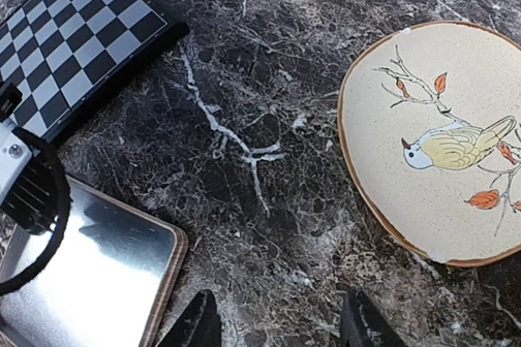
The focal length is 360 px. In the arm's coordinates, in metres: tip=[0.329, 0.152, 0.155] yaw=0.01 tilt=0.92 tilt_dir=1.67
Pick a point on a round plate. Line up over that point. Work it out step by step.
Round plate: pixel (459, 135)
Where the gripper would land: (305, 298)
Offset right in the picture ≈ 0.122 m
Offset up in the picture ≈ 0.110 m
Picture right, in the arm's axes = (cos(yaw), sin(yaw)) = (cos(0.01), sin(0.01)) = (1.000, 0.010)
Picture up, in the arm's axes = (-sin(yaw), cos(yaw)) = (-0.010, 1.000)
Move = offset right × picture right + offset up × picture up = 0.122 × (1.000, 0.010) + 0.110 × (-0.010, 1.000) = (0.121, 0.111) m
Target = tip + move = (0.329, 0.152) + (0.121, 0.111) = (0.450, 0.263) m
Length of the move = √(0.121² + 0.111²) = 0.164 m
Already lined up (within 0.02 m)? 0.164 ≥ 0.02, so no
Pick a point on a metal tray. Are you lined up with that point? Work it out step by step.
Metal tray: pixel (87, 317)
Where the gripper would land: (305, 298)
Offset right in the picture ≈ -0.173 m
Offset up in the picture ≈ -0.030 m
Picture right, in the arm's axes = (cos(yaw), sin(yaw)) = (cos(0.01), sin(0.01)) = (1.000, 0.010)
Picture up, in the arm's axes = (-sin(yaw), cos(yaw)) = (-0.010, 1.000)
Move = offset right × picture right + offset up × picture up = -0.173 × (1.000, 0.010) + (-0.030) × (-0.010, 1.000) = (-0.173, -0.032) m
Target = tip + move = (0.329, 0.152) + (-0.173, -0.032) = (0.156, 0.120) m
Length of the move = √((-0.173)² + (-0.032)²) = 0.176 m
Lined up (within 0.02 m)? 0.176 ≥ 0.02, so no
